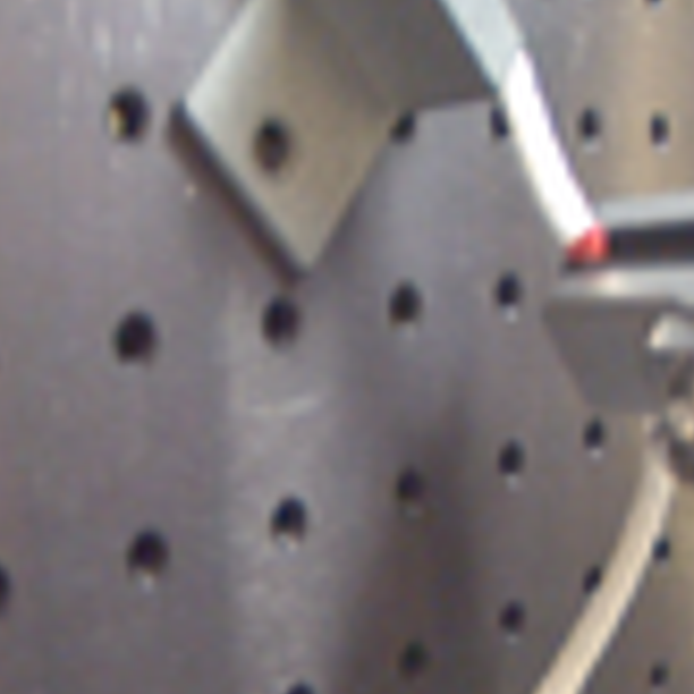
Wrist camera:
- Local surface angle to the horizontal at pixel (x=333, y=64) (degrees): 2
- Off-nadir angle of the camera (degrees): 34
